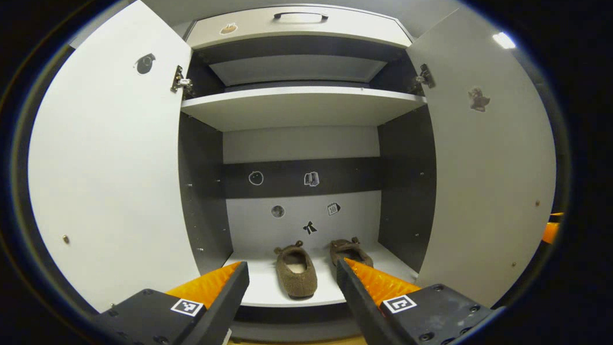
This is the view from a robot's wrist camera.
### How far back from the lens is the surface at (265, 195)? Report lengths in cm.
It's about 55 centimetres away.

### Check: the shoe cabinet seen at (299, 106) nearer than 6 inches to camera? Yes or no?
no

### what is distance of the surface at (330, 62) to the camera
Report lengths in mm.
Roughly 419 millimetres.

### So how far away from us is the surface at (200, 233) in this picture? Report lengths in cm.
About 34 centimetres.

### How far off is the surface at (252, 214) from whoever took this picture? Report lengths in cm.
Estimated at 54 centimetres.

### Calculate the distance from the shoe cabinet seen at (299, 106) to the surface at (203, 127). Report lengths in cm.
~24 centimetres

